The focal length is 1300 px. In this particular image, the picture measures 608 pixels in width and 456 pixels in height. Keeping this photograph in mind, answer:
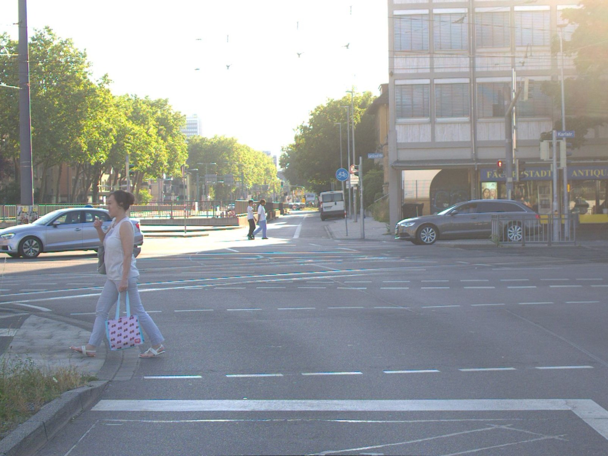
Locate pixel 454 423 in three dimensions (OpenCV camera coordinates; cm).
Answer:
(102, 132, 885)

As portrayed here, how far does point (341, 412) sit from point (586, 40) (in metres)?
44.7

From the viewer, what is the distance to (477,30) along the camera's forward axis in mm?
57674

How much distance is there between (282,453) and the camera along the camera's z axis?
774 centimetres

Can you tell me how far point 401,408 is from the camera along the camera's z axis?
31.1 feet

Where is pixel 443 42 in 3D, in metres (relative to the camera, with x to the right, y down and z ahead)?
(6.22, -8.19, 57.89)

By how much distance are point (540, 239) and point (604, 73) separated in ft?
59.3

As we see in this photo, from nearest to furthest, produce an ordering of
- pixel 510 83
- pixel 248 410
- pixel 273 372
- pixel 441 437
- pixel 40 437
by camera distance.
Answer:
pixel 40 437 < pixel 441 437 < pixel 248 410 < pixel 273 372 < pixel 510 83

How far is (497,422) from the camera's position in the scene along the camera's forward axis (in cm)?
889

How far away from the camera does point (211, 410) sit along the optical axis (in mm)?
9354

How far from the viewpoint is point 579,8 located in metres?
57.2

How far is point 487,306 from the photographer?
18343 mm

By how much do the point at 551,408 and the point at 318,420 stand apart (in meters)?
1.77

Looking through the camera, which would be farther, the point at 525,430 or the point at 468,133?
the point at 468,133

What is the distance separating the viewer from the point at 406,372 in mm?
11386

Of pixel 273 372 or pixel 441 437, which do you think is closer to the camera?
pixel 441 437

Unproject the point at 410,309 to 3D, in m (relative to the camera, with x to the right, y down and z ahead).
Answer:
(1.47, 1.12, 17.91)

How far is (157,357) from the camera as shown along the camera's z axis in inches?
487

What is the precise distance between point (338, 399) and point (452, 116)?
48731 mm

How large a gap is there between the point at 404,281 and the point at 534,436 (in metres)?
14.9

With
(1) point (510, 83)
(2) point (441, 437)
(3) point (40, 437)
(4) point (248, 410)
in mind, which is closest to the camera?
(3) point (40, 437)

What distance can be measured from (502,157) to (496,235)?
15.6m
